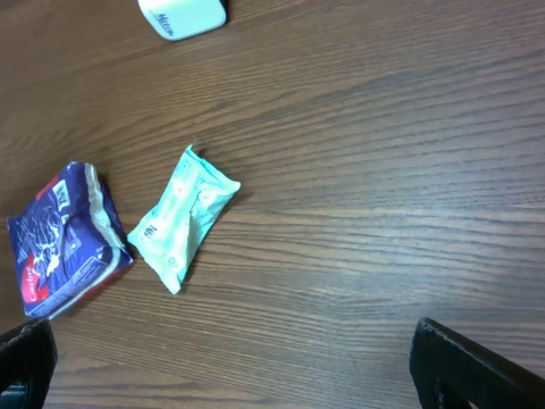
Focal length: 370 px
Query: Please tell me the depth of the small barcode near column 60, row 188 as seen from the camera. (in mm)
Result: 396 mm
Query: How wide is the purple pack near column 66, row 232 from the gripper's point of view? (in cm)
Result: 12.7 cm
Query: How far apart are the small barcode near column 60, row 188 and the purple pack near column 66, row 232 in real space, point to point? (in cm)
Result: 5.1 cm
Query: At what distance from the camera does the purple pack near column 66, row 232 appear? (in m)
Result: 0.379 m
